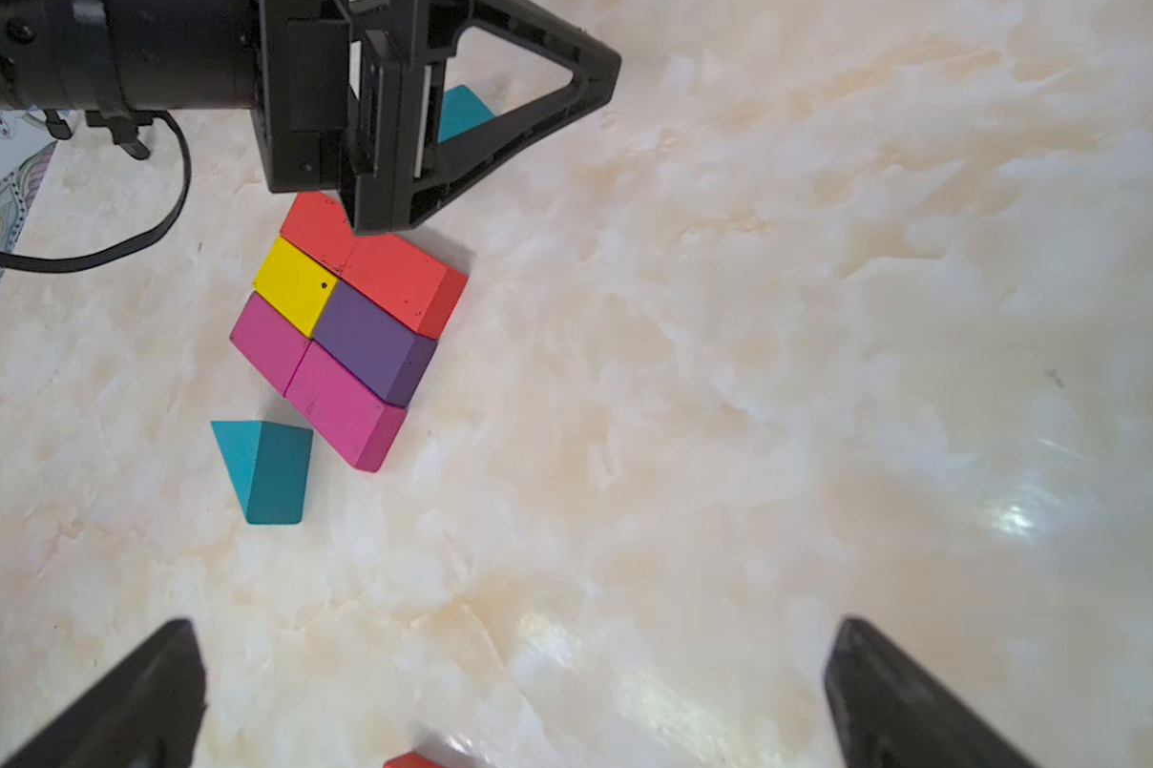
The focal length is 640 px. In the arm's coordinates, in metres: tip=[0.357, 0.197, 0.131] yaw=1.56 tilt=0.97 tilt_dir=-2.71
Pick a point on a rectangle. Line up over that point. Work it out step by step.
Rectangle: at (384, 353)
Where the gripper would land: (728, 623)
Gap right in the image ≈ -0.131 m
Gap up in the image ≈ 0.094 m
Image right, in the arm's axes = (cos(yaw), sin(yaw)) = (cos(1.56), sin(1.56)) = (0.011, 1.000)
Image up, in the arm's axes = (-sin(yaw), cos(yaw)) = (-1.000, 0.011)
Move = gap right * image right + gap up * image up = -0.131 * (0.011, 1.000) + 0.094 * (-1.000, 0.011) = (-0.095, -0.130) m
New position = tip + move = (0.357, 0.197) + (-0.095, -0.130) = (0.262, 0.067) m
Length of the move = sqrt((-0.095)^2 + (-0.130)^2) = 0.161 m
Already lined up (within 0.02 m)? 0.161 >= 0.02, so no
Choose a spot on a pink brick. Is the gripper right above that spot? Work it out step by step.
Pink brick: at (358, 425)
Where the gripper would land: (728, 623)
Gap right in the image ≈ -0.144 m
Gap up in the image ≈ 0.066 m
Image right, in the arm's axes = (cos(yaw), sin(yaw)) = (cos(1.56), sin(1.56)) = (0.011, 1.000)
Image up, in the arm's axes = (-sin(yaw), cos(yaw)) = (-1.000, 0.011)
Move = gap right * image right + gap up * image up = -0.144 * (0.011, 1.000) + 0.066 * (-1.000, 0.011) = (-0.068, -0.143) m
New position = tip + move = (0.357, 0.197) + (-0.068, -0.143) = (0.289, 0.054) m
Length of the move = sqrt((-0.068)^2 + (-0.143)^2) = 0.158 m
Lined up (within 0.02 m)? 0.158 >= 0.02, so no
